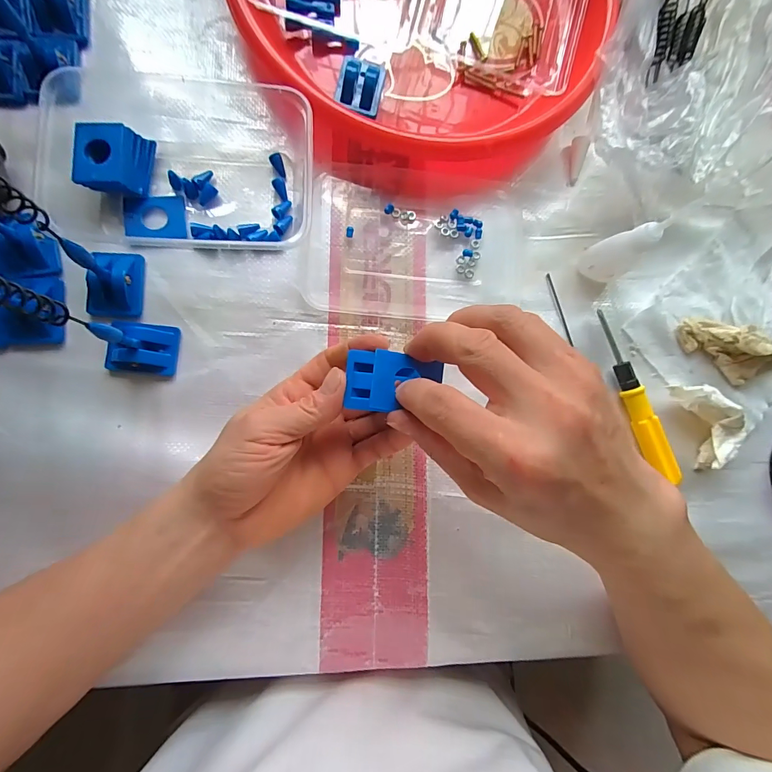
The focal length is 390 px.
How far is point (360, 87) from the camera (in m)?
0.297
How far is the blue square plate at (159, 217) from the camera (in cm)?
28.5
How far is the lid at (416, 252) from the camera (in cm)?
30.5
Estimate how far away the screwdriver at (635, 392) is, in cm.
30.8
